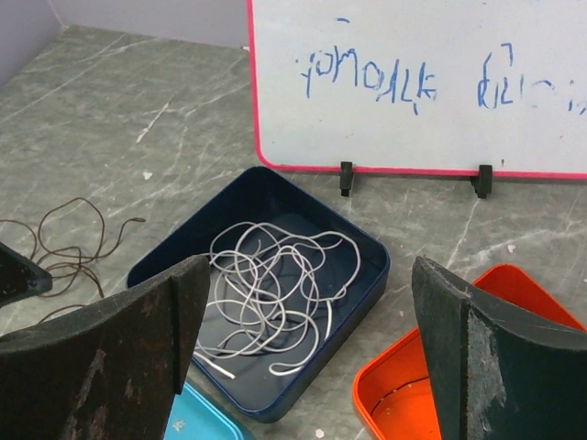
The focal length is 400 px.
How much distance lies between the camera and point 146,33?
69.3 centimetres

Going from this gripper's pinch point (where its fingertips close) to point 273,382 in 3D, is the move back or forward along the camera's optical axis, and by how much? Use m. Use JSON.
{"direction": "forward", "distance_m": 0.211}

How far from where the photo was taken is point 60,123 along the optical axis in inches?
23.30

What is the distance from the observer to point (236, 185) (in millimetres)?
428

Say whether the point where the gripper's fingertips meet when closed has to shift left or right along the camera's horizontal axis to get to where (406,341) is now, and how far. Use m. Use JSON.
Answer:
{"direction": "right", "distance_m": 0.089}

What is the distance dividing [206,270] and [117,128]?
0.491 metres

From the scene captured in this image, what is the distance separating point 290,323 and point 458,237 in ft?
0.659

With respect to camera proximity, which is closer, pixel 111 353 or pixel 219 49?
pixel 111 353

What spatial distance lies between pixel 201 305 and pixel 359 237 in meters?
0.259

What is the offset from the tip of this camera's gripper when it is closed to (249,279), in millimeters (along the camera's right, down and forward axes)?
(-50, 43, 268)

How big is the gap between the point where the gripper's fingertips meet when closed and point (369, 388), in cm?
21.5

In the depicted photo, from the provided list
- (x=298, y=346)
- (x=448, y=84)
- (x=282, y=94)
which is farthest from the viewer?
(x=282, y=94)

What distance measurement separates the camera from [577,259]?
0.388 m

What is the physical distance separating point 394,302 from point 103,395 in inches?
13.41

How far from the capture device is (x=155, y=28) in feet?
2.230

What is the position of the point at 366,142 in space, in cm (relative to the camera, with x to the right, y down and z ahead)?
(8.2, -8.6, 43.8)

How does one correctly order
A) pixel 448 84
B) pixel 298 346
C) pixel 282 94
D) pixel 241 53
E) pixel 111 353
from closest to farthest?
pixel 111 353 < pixel 298 346 < pixel 448 84 < pixel 282 94 < pixel 241 53

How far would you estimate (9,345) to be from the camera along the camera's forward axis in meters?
0.073

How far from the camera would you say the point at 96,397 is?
0.080m

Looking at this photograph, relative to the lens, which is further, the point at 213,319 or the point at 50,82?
the point at 50,82

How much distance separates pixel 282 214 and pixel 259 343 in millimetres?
147

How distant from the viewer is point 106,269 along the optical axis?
1.479ft

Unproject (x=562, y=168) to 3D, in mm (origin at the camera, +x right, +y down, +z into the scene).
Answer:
(287, -55, 400)

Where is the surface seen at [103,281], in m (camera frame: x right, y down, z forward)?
(-0.203, 0.066, 0.443)

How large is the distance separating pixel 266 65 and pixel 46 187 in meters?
0.323

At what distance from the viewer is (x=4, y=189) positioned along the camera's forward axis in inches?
20.99
